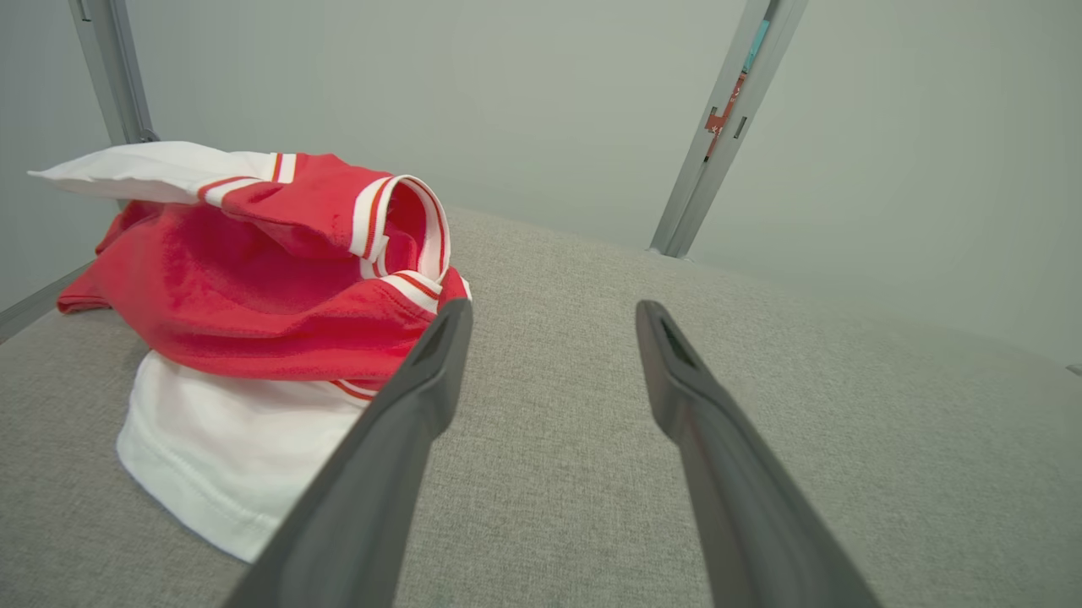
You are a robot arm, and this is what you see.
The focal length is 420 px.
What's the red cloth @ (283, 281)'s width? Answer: approx. 9.3 cm
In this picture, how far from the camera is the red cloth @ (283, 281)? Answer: approx. 21.8 cm
